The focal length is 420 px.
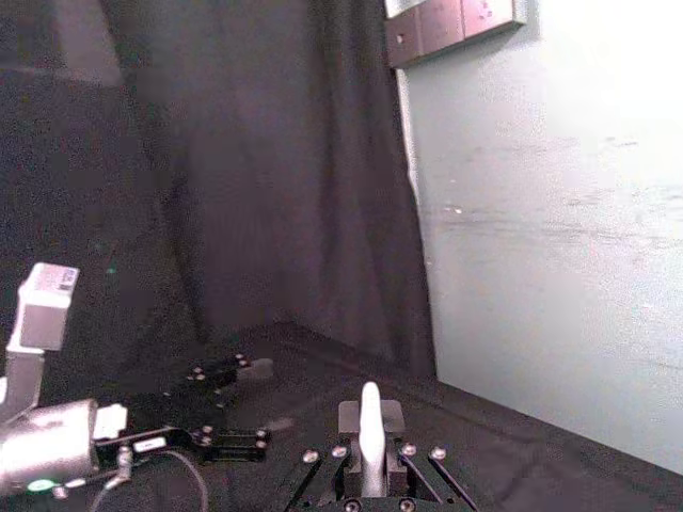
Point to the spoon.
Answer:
(370,422)

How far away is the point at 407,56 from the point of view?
79.9 centimetres

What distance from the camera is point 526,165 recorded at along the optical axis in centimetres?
71.1

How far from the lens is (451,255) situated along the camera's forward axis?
0.880 m

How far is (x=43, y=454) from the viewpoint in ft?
0.974

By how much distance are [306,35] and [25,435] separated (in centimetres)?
76.4

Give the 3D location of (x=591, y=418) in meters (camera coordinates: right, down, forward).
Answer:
(0.441, 0.285, 0.732)

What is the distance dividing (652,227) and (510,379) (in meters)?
0.395

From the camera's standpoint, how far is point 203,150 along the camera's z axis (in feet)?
2.529

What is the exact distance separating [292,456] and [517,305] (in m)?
0.522

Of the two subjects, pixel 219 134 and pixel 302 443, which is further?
pixel 219 134

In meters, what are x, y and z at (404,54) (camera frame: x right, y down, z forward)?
(0.123, -0.386, 0.800)

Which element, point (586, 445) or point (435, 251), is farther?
point (435, 251)

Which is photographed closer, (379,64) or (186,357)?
(186,357)

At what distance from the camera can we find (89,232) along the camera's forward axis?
0.691 metres

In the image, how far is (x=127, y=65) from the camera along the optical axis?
2.238 ft

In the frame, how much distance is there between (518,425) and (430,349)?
50.1cm

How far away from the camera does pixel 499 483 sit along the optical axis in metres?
0.382
